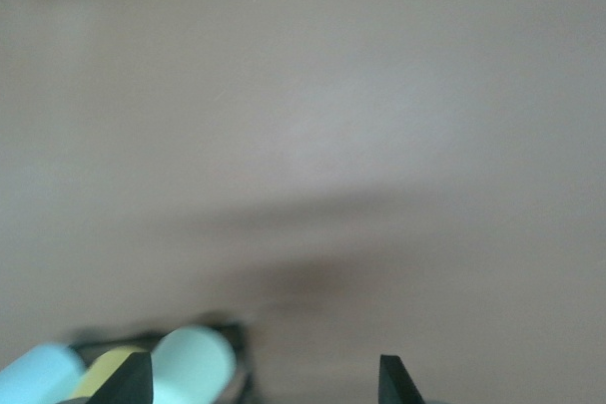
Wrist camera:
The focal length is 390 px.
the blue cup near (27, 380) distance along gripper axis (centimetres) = 18.2
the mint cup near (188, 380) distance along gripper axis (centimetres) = 14.4
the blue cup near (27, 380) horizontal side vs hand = left
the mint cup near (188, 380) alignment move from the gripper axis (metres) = 0.076 left; 0.087 down
